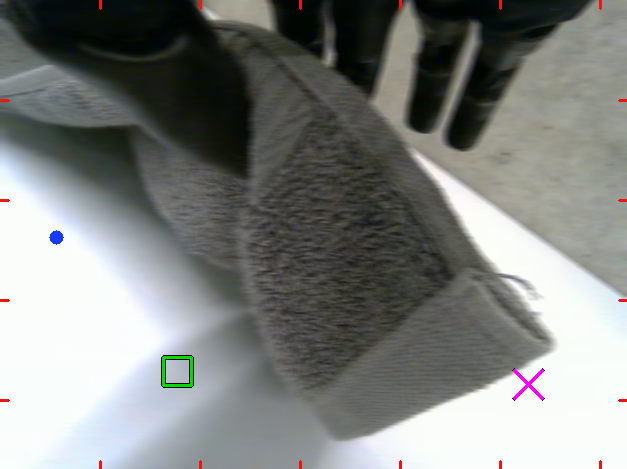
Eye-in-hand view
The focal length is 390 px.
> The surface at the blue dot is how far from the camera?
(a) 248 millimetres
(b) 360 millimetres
(a) 248 millimetres
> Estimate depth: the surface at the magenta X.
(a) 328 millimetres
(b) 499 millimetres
(a) 328 millimetres
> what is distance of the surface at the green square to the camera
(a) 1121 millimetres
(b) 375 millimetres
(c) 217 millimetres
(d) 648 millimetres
(c) 217 millimetres
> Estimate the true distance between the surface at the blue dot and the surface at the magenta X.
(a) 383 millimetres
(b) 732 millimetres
(a) 383 millimetres
